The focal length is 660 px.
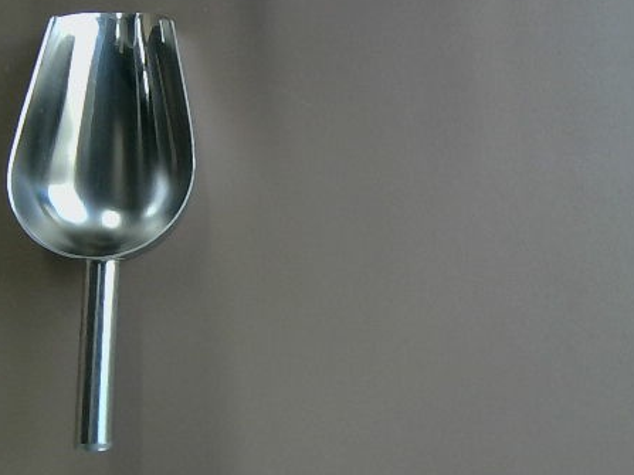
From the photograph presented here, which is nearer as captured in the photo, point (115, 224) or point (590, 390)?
point (115, 224)

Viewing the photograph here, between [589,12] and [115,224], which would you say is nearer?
[115,224]

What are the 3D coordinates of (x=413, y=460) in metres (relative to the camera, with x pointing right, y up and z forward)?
(0.056, -0.128, 0.382)

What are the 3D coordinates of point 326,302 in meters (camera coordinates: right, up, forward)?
(0.006, -0.038, 0.381)

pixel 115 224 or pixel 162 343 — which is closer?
pixel 115 224

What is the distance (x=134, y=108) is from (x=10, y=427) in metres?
0.196

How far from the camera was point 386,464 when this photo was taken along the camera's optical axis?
1.253 feet

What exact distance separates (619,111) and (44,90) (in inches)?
12.79

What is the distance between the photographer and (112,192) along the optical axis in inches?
14.03

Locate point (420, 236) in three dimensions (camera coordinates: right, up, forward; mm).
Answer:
(60, 1, 380)

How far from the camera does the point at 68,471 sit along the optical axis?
1.257 ft

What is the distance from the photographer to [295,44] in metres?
0.380

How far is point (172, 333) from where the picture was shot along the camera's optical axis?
382 mm

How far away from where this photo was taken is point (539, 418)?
0.381 m

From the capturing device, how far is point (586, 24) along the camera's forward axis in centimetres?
37.8

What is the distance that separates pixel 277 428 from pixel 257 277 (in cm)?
8.8

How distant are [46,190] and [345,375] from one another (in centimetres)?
19.3

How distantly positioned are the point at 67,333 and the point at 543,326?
0.903ft

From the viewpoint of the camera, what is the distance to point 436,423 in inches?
15.02

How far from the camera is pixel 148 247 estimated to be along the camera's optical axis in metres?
0.345

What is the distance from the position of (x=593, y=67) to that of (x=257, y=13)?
0.199m
